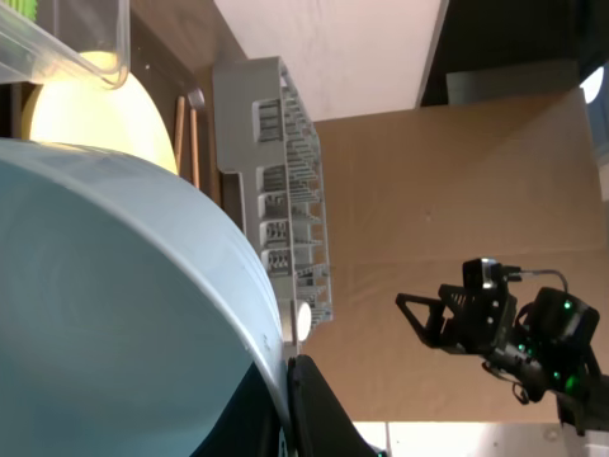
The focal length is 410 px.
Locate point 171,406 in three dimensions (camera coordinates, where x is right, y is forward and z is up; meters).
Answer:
(-0.044, 0.134, -0.059)

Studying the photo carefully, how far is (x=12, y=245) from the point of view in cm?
11.5

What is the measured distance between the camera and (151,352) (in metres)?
0.133

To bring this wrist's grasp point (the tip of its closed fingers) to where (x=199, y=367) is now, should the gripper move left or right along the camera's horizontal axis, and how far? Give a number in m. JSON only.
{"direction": "left", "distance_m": 0.027}

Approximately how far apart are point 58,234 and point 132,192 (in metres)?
0.055

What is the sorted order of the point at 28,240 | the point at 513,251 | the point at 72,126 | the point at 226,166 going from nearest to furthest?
the point at 28,240 < the point at 72,126 < the point at 226,166 < the point at 513,251

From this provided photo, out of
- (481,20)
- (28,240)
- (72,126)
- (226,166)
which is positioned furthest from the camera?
(481,20)

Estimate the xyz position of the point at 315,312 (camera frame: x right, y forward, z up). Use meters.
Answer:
(0.023, 0.970, -0.198)

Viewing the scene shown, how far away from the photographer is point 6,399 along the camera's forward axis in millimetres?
123

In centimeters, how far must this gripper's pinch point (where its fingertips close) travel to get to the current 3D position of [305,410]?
2.8

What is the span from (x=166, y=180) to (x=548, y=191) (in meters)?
1.144

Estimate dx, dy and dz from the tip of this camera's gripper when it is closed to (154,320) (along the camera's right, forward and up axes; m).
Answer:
(-0.041, 0.034, 0.004)

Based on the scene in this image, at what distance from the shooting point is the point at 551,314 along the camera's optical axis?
21.02 inches

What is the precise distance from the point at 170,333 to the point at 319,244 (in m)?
0.910

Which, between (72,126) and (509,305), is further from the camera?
(509,305)

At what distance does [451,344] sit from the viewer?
52.9 centimetres

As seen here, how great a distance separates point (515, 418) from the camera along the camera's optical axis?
102.3 centimetres

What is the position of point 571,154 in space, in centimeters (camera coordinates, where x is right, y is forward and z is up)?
(65.2, 104.6, 18.2)

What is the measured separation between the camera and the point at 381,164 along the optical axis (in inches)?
43.67

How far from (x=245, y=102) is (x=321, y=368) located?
30.16 inches

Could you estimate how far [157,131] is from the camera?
376 mm

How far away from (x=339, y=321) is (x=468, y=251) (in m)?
0.374

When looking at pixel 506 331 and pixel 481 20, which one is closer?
pixel 506 331

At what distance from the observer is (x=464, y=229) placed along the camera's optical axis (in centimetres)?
107.0

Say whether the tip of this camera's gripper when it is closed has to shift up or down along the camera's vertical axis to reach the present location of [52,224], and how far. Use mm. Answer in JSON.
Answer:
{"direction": "up", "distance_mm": 35}

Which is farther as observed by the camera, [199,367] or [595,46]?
[595,46]

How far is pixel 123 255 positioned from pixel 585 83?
1.252 metres
